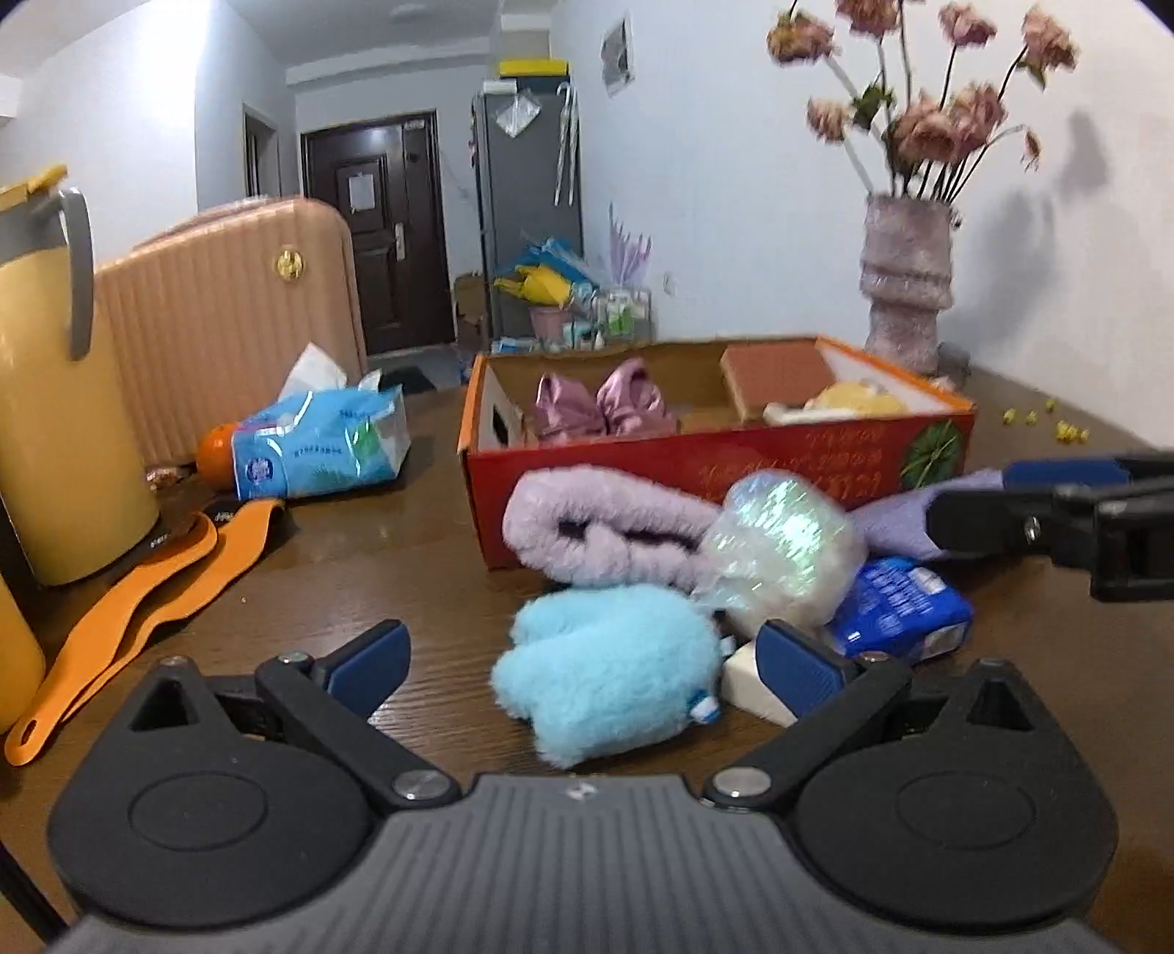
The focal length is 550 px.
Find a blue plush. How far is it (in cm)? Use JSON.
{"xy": [605, 671], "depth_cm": 18.1}
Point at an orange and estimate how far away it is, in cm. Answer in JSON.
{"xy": [213, 459], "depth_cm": 39.2}
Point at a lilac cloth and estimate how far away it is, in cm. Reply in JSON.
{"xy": [890, 525], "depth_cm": 25.1}
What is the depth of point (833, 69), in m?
0.815
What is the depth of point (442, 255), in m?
4.273
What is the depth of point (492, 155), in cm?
258.3
